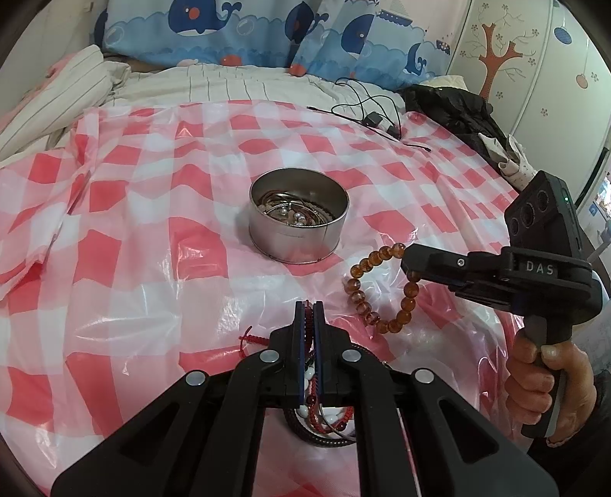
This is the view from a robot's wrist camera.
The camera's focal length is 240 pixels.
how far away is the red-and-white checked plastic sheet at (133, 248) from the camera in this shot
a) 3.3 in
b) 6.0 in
b) 6.0 in
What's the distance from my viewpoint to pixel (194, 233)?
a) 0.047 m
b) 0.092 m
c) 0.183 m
c) 0.183 m
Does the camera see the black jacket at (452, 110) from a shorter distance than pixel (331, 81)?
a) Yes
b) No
a) Yes
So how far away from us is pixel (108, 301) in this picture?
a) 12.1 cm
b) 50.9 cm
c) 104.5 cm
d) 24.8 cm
a) 12.1 cm
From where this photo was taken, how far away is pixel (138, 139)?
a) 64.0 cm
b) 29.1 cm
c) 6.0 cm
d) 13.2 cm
b) 29.1 cm
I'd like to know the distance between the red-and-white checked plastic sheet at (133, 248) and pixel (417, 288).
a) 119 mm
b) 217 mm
b) 217 mm
